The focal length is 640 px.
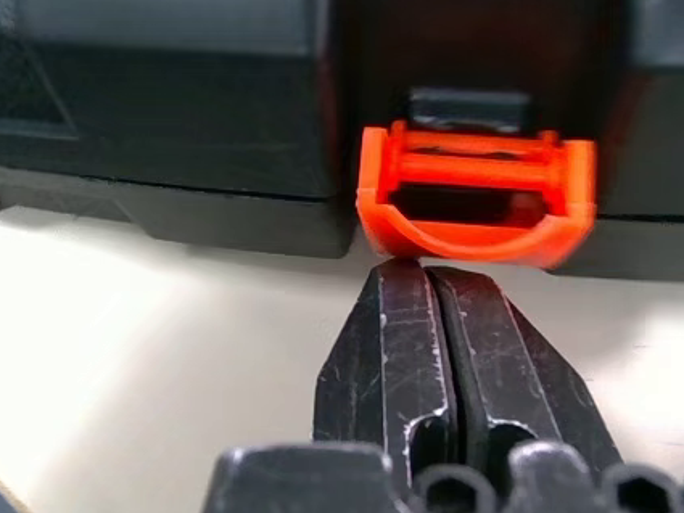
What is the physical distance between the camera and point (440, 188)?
0.09 meters

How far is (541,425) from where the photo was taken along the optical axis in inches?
2.40

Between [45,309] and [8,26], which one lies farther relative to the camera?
[45,309]

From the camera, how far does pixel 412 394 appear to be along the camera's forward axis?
6.3 cm

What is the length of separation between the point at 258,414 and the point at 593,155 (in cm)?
6.9

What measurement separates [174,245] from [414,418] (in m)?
0.08

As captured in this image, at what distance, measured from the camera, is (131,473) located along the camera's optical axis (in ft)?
0.36

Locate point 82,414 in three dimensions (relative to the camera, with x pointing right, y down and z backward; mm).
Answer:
(-46, 28, -116)

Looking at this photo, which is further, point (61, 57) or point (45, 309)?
point (45, 309)

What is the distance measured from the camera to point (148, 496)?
0.11 metres

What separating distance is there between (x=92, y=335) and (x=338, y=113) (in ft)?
0.23

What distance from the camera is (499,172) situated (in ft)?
0.28

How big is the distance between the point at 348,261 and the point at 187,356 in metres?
0.03

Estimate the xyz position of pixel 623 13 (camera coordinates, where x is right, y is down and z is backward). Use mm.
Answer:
(32, -28, -72)

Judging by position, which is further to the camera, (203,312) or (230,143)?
(203,312)

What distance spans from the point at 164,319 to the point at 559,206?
0.08m

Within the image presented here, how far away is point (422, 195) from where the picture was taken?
8.6cm

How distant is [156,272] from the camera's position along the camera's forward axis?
0.420ft

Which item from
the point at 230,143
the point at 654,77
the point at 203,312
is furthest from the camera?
the point at 203,312

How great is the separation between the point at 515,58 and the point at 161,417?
0.08 m

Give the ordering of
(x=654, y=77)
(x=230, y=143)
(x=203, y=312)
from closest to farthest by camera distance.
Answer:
(x=654, y=77)
(x=230, y=143)
(x=203, y=312)

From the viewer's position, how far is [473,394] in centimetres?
6.4

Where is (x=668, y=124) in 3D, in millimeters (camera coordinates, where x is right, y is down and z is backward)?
(39, -16, -74)
